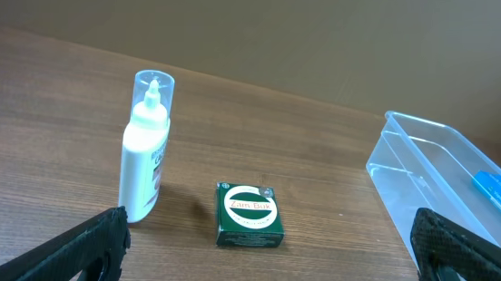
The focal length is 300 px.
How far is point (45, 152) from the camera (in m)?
0.313
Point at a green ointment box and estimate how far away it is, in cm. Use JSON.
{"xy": [250, 227], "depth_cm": 27.8}
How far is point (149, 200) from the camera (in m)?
0.270
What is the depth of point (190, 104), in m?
0.488
